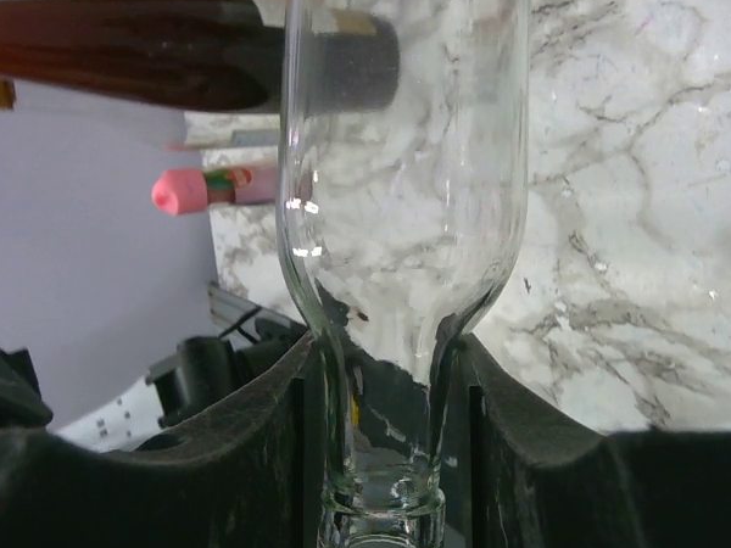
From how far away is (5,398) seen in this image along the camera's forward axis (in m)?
0.24

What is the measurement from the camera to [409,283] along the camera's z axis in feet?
0.43

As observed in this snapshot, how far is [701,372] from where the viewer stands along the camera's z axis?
24.3 cm

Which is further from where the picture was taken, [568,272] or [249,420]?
[568,272]

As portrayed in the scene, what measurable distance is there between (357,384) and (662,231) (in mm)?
193

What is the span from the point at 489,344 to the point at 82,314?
24.31 inches

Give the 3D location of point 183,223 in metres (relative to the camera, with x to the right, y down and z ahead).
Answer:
(-0.270, -0.076, 0.816)

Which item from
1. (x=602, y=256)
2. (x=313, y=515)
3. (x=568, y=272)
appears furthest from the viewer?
(x=568, y=272)

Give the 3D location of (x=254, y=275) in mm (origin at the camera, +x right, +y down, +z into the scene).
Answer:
(-142, 2, 697)

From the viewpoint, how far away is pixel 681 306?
244 millimetres

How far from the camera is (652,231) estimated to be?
0.25 m

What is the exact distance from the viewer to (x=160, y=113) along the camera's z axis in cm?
77.6

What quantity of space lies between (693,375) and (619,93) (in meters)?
0.14

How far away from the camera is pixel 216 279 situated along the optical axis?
0.86 m

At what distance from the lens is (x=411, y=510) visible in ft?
0.40

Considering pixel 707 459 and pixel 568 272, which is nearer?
pixel 707 459

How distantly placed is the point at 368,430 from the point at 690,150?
202 mm

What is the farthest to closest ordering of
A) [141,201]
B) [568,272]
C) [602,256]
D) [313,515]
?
[141,201], [568,272], [602,256], [313,515]

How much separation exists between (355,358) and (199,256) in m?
0.75

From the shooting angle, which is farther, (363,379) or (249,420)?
(363,379)

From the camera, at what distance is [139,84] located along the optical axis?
0.31 m

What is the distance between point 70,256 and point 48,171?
113 millimetres

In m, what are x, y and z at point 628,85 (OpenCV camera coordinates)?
(0.129, -0.093, 0.247)
